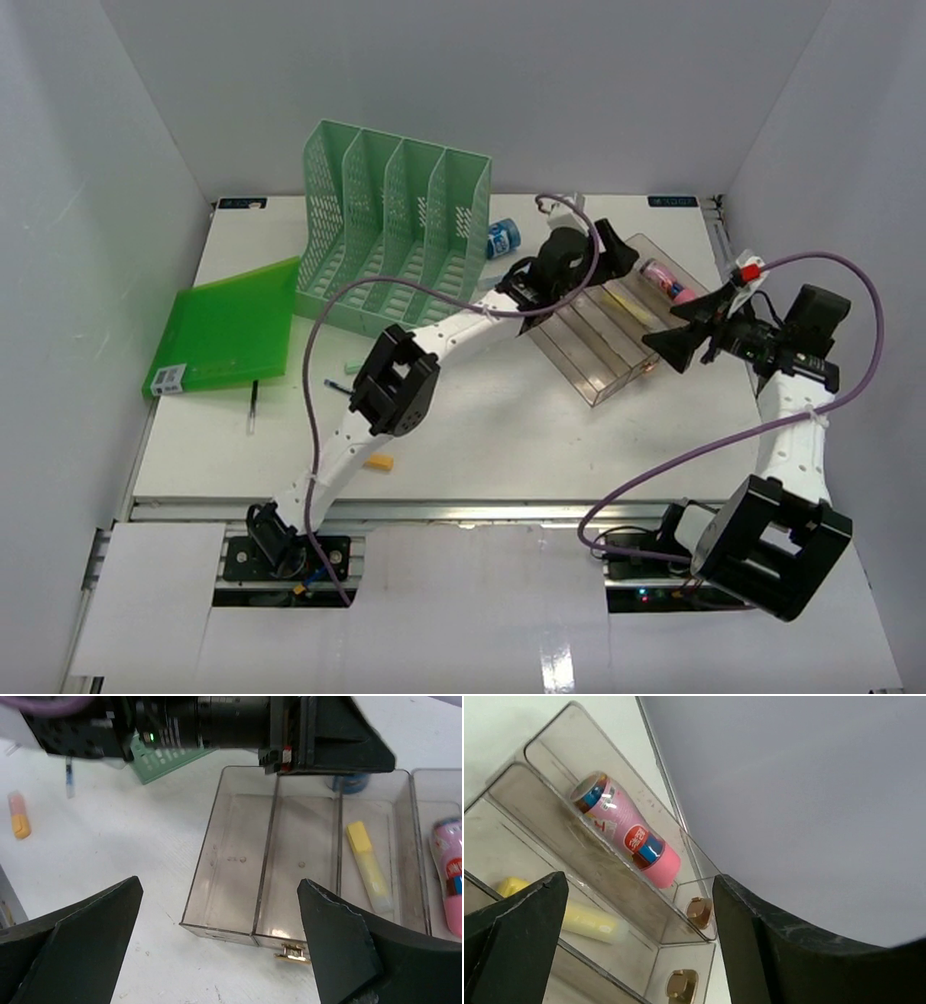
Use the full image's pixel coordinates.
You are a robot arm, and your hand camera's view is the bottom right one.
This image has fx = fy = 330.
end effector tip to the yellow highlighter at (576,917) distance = 0.133 m.
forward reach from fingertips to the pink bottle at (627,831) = 0.111 m.
